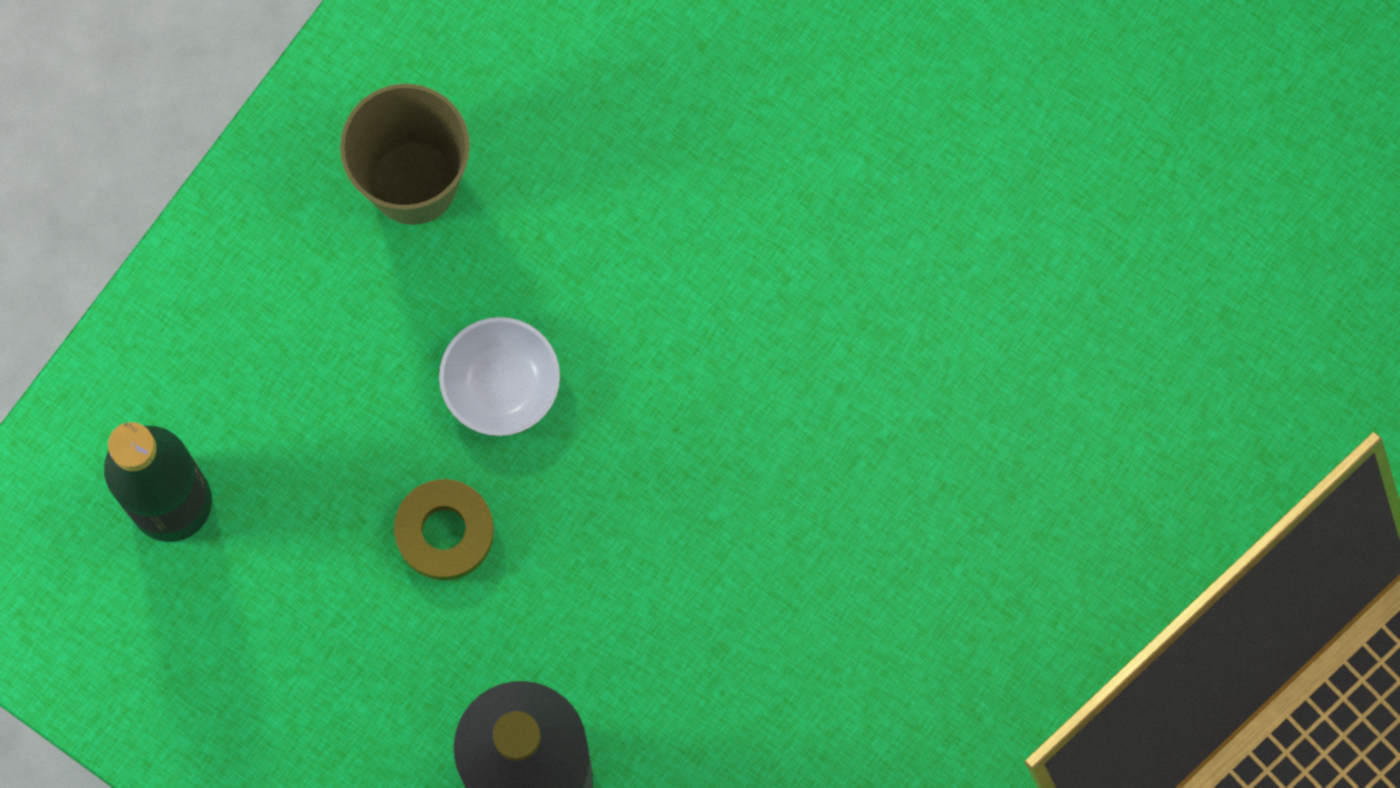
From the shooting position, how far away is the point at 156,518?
2947 millimetres

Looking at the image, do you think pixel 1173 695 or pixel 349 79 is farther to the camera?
pixel 349 79

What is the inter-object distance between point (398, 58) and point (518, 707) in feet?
1.928

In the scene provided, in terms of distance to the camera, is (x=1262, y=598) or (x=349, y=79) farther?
(x=349, y=79)

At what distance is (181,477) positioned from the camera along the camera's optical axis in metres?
2.909

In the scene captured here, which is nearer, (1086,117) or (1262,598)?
(1262,598)

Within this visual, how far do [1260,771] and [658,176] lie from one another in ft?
2.003

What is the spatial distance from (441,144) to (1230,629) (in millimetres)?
673

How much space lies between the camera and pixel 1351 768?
118.67 inches

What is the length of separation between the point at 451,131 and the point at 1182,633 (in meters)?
0.638

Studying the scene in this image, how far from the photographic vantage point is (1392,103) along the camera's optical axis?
3.119 meters

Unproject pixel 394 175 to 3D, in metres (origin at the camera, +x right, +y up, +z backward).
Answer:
(-0.223, 0.159, -3.099)

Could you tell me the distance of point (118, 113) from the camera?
399.2cm

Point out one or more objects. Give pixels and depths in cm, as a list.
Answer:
- cup (406, 151): 310.2 cm

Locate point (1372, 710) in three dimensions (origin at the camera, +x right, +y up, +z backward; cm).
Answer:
(47.8, -22.5, -302.3)

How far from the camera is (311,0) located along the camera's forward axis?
13.170 feet

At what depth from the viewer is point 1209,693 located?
9.653 feet

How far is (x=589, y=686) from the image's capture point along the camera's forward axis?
9.954ft
